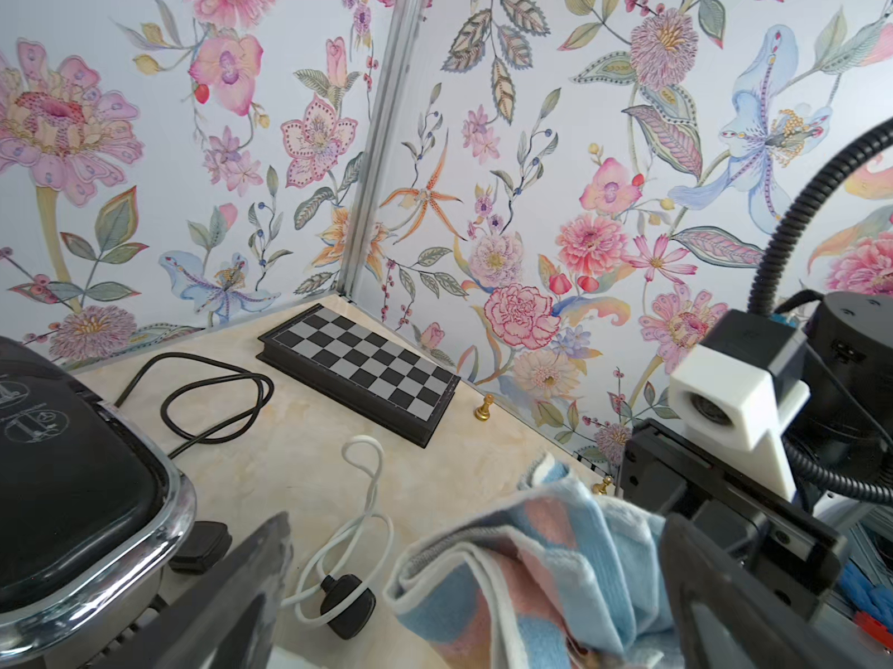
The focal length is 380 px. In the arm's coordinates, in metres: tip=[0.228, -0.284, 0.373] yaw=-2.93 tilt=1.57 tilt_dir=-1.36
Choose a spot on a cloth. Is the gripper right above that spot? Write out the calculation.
Cloth: pixel (536, 583)
Going straight down, the gripper lands: below the image
Offset right in the image ≈ 0.038 m
Offset up in the image ≈ 0.019 m
Image right, in the arm's axes = (cos(yaw), sin(yaw)) = (cos(-2.93), sin(-2.93)) = (-0.978, -0.210)
Image up, in the arm's axes = (-sin(yaw), cos(yaw)) = (0.210, -0.978)
Move = offset right * image right + offset up * image up = 0.038 * (-0.978, -0.210) + 0.019 * (0.210, -0.978) = (-0.033, -0.027) m
New position = tip + move = (0.228, -0.284) + (-0.033, -0.027) = (0.195, -0.311) m
Length of the move = sqrt((-0.033)^2 + (-0.027)^2) = 0.043 m
Lined up (within 0.02 m)? 0.043 >= 0.02, so no
